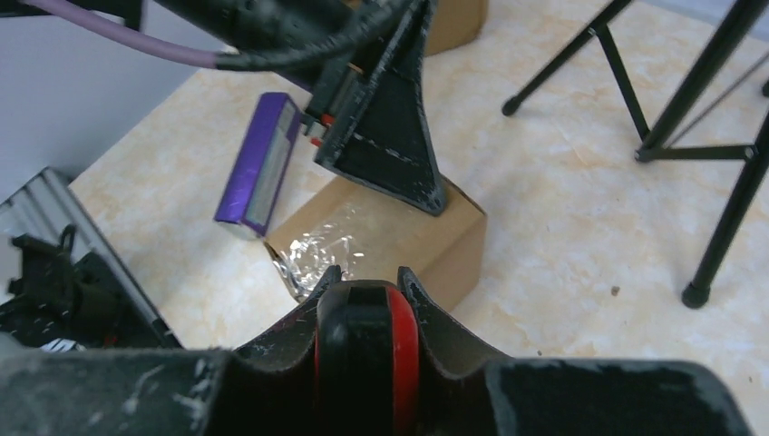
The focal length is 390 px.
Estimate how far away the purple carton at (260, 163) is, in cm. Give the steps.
Real span ≈ 5.9 cm
Opposite edges: (237, 155), (284, 173)
Apparent span = √((284 − 237)² + (173 − 155)²) = 50 px
Depth = focal length × real span ÷ apparent span = 390 × 5.9 ÷ 50 = 46.0 cm
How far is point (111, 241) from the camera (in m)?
0.530
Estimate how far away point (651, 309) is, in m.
0.362
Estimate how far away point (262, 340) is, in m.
0.081
